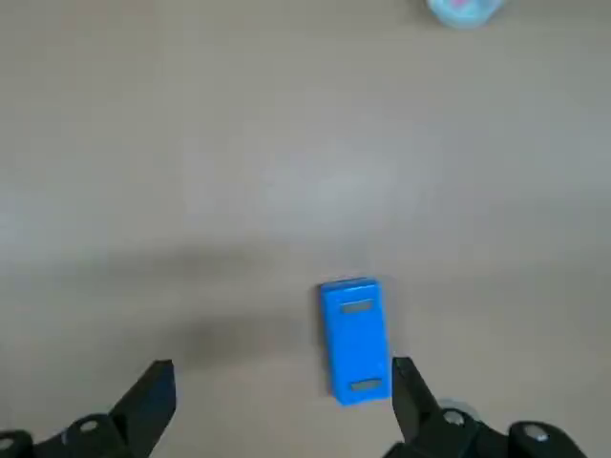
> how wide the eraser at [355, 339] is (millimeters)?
59
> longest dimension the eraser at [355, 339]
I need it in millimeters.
113
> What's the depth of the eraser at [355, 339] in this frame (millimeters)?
339
